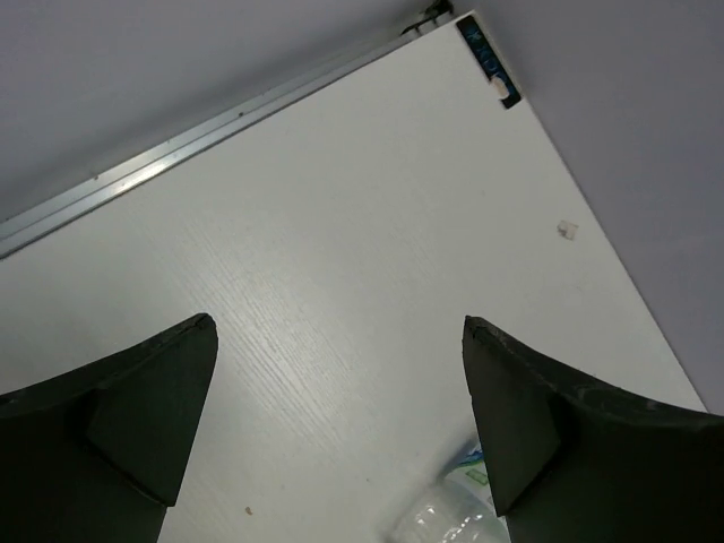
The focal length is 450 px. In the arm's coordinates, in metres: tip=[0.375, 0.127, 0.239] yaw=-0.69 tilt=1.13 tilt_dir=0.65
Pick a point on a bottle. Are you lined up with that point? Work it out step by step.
Bottle: at (454, 511)
Where the gripper would land if lowered straight down: (223, 344)
Offset right in the image ~ 0.217 m
Offset up in the image ~ -0.149 m
Image right, in the arm's axes = (cos(yaw), sin(yaw)) = (cos(-0.69), sin(-0.69)) = (0.771, -0.637)
Image up, in the arm's axes = (-sin(yaw), cos(yaw)) = (0.637, 0.771)
Move = offset right * image right + offset up * image up = 0.217 * (0.771, -0.637) + (-0.149) * (0.637, 0.771) = (0.072, -0.253) m
Goal = tip + move = (0.375, 0.127) + (0.072, -0.253) = (0.447, -0.126) m
Distance to move = sqrt(0.072**2 + (-0.253)**2) = 0.263 m
Lined up (within 0.02 m)? 0.263 >= 0.02, so no
